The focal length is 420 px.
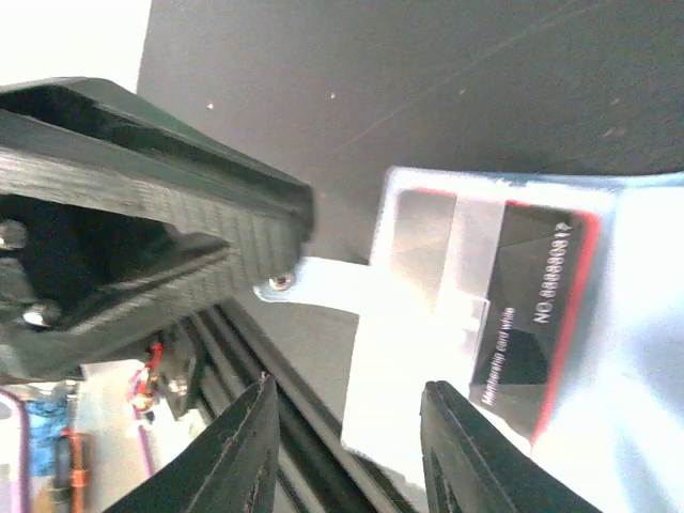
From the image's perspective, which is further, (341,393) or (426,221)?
(341,393)

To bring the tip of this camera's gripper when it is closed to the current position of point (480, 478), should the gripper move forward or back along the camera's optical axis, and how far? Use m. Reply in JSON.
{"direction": "back", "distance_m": 0.040}

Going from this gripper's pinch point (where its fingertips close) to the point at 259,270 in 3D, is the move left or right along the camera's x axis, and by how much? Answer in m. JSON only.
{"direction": "left", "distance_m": 0.022}

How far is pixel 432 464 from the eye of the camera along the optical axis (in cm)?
8.4

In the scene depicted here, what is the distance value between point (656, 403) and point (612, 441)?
1.6 centimetres

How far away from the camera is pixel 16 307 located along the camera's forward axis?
0.328 feet

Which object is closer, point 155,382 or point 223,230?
point 223,230

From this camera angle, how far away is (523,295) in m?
0.130

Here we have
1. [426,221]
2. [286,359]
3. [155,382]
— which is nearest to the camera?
[426,221]

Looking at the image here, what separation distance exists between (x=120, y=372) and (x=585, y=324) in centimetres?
50.6

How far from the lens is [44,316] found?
10.3cm

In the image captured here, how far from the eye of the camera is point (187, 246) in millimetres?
126

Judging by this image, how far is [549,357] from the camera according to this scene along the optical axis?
122 millimetres

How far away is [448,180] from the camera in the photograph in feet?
0.502

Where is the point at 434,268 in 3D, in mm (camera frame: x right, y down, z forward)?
(36, 4, 156)

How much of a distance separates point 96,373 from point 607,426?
63.3 centimetres

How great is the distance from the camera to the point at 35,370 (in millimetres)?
106

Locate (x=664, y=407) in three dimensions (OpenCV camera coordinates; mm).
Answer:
(80, 37, 101)

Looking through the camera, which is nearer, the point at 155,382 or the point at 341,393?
the point at 341,393

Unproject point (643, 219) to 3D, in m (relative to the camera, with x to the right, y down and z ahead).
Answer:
(0.078, -0.010, 0.105)

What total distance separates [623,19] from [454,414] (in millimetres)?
115

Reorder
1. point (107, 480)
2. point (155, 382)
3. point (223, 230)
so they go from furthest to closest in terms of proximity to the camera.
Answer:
point (107, 480), point (155, 382), point (223, 230)

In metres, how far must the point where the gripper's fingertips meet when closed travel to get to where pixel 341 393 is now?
0.101

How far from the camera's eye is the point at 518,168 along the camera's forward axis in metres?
0.133

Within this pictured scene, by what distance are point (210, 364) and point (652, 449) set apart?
0.264 metres

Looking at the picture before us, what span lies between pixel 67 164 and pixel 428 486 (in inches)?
3.90

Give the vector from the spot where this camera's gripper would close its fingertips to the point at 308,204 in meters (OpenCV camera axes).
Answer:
(-0.011, -0.048, 0.017)
